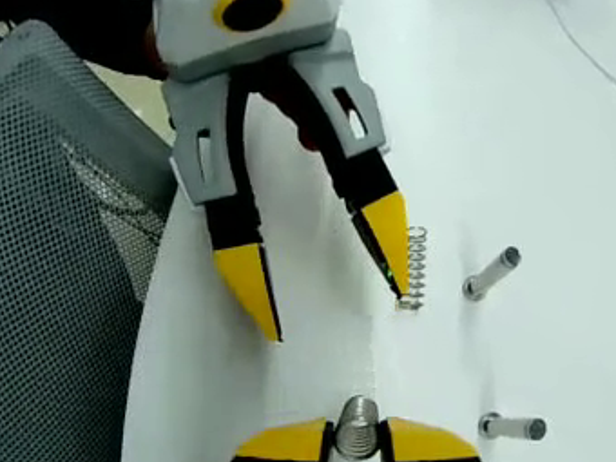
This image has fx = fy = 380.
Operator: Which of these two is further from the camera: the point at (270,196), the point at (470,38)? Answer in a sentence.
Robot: Looking at the point at (270,196) and the point at (470,38), the one further back is the point at (470,38).
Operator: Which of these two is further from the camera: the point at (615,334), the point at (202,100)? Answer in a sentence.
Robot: Looking at the point at (615,334) and the point at (202,100), the one further back is the point at (615,334).
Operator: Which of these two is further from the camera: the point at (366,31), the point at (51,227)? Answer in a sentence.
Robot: Looking at the point at (366,31) and the point at (51,227), the one further back is the point at (366,31).
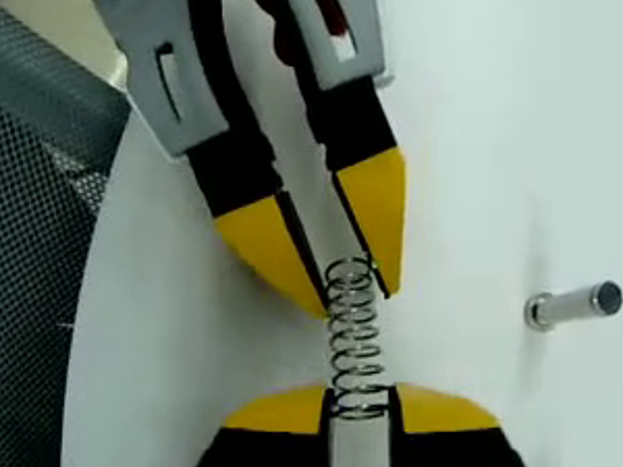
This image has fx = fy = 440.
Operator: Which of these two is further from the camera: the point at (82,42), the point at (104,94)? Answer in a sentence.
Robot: Looking at the point at (82,42) and the point at (104,94), the one further back is the point at (82,42).
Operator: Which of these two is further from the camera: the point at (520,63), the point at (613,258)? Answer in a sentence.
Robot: Looking at the point at (520,63) and the point at (613,258), the one further back is the point at (520,63).
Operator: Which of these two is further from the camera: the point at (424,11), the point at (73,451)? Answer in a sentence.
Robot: Looking at the point at (424,11) and the point at (73,451), the one further back is the point at (424,11).
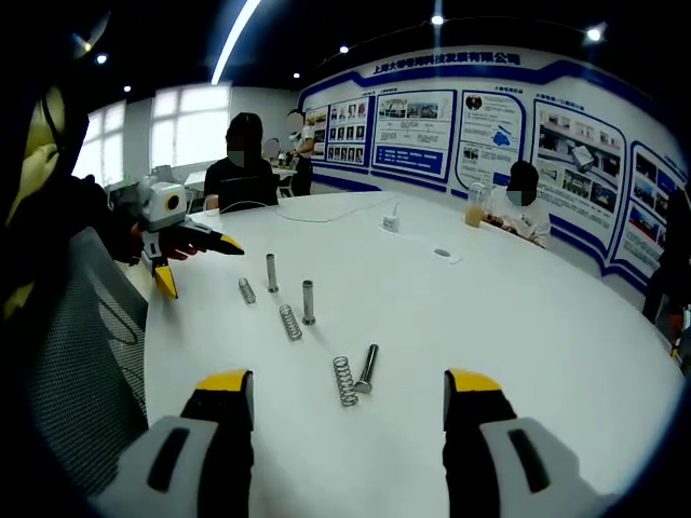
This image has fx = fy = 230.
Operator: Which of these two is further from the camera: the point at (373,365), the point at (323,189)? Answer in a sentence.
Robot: Looking at the point at (373,365) and the point at (323,189), the one further back is the point at (323,189).
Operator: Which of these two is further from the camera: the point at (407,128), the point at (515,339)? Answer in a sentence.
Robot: Looking at the point at (407,128) and the point at (515,339), the one further back is the point at (407,128).
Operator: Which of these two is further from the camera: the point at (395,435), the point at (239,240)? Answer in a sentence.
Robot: Looking at the point at (395,435) and the point at (239,240), the one further back is the point at (239,240).
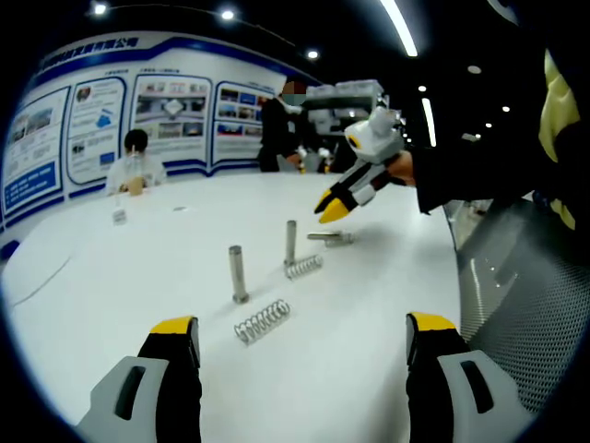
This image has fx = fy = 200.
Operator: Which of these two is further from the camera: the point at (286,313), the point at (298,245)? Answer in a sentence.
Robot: Looking at the point at (286,313) and the point at (298,245), the one further back is the point at (298,245).
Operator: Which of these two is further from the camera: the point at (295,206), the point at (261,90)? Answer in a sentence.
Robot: Looking at the point at (295,206) and the point at (261,90), the one further back is the point at (261,90).
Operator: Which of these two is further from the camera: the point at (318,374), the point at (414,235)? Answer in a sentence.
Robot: Looking at the point at (318,374) and the point at (414,235), the one further back is the point at (414,235).
